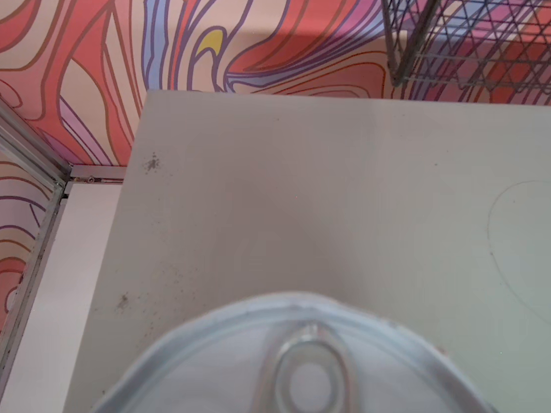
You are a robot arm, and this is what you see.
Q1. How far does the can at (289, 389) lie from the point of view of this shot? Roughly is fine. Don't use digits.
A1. Eight centimetres.

